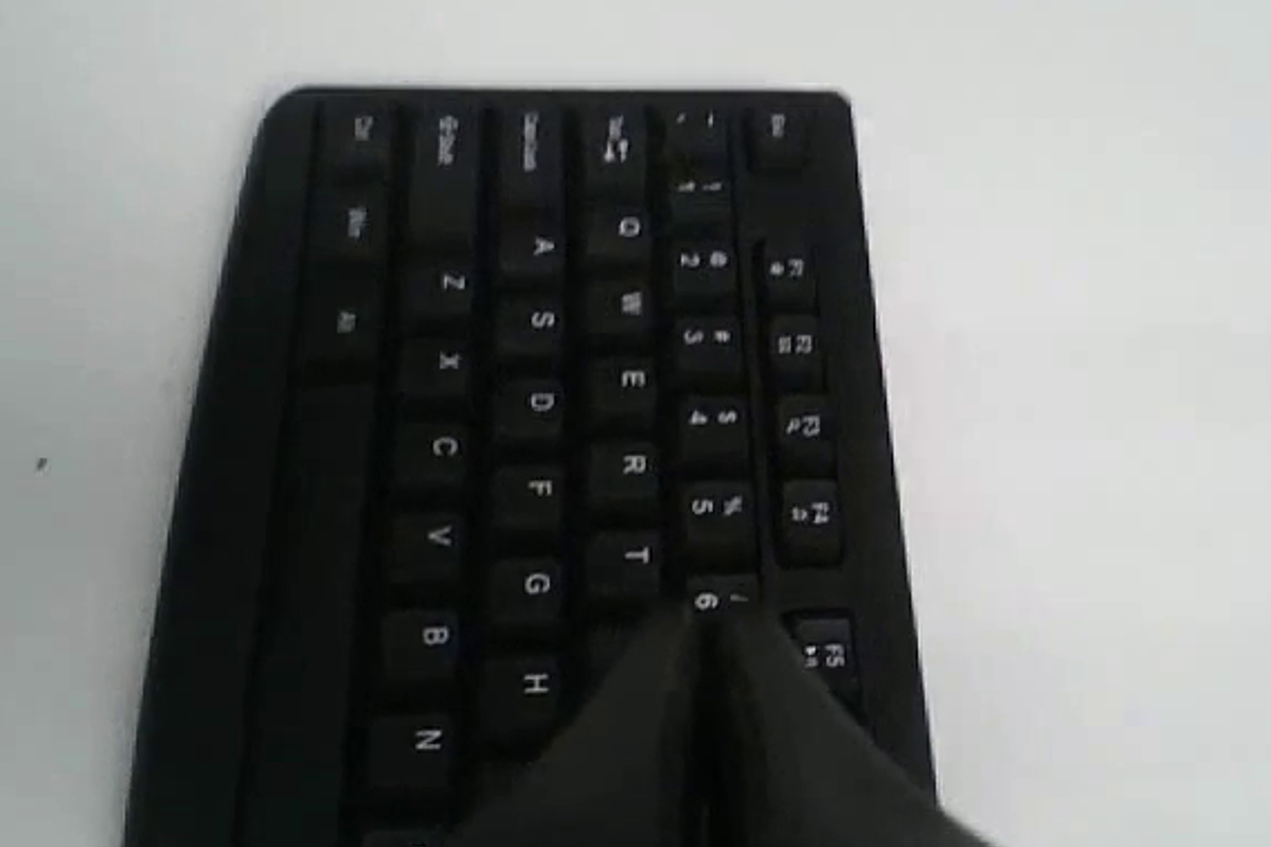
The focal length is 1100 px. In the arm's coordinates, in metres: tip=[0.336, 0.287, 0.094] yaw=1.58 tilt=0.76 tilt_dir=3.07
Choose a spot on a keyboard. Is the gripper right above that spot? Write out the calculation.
Keyboard: pixel (543, 376)
Spot straight below the gripper: (647, 810)
Error right in the image ≈ -0.024 m
Error up in the image ≈ 0.084 m
Image right, in the arm's axes = (cos(yaw), sin(yaw)) = (cos(1.58), sin(1.58)) = (-0.009, 1.000)
Image up, in the arm's axes = (-sin(yaw), cos(yaw)) = (-1.000, -0.009)
Move = error right × image right + error up × image up = -0.024 × (-0.009, 1.000) + 0.084 × (-1.000, -0.009) = (-0.084, -0.025) m
New position = tip + move = (0.336, 0.287) + (-0.084, -0.025) = (0.252, 0.262) m
Distance to move = √((-0.084)² + (-0.025)²) = 0.088 m
Lined up (within 0.02 m)? 0.088 ≥ 0.02, so no
